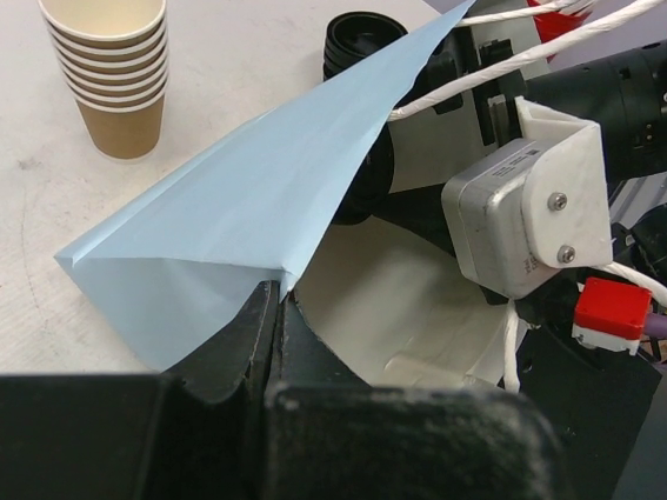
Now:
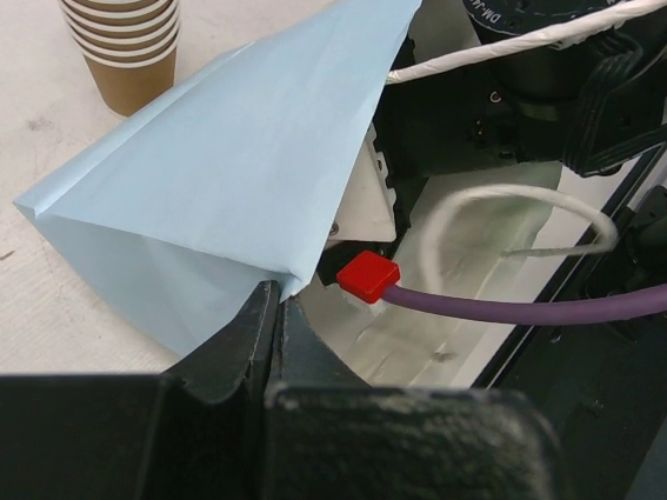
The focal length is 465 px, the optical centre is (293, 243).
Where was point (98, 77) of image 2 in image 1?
[89, 120]
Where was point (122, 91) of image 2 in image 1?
[112, 134]
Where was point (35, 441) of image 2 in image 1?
on the gripper
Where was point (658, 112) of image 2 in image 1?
moved
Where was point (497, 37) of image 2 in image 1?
moved
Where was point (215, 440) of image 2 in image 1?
on the gripper
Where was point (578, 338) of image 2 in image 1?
[548, 367]
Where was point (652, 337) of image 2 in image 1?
[617, 366]
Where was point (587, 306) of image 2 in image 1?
moved
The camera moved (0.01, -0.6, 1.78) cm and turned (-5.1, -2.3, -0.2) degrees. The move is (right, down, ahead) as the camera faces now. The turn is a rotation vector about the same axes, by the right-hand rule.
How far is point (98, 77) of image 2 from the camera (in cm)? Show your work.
In image 1: (89, 120)
Lens distortion: small
Corrected for the turn = (89, 120) rotated by (5.1, 2.3, 0.2) degrees = (106, 76)
Shift in x = 106 - 98 = 8 px, too small to triangulate
Depth ≈ 38.6 cm
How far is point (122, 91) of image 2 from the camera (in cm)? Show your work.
In image 1: (112, 134)
Lens distortion: small
Corrected for the turn = (112, 134) rotated by (5.1, 2.3, 0.2) degrees = (129, 91)
Shift in x = 129 - 122 = 7 px, too small to triangulate
Depth ≈ 39.3 cm
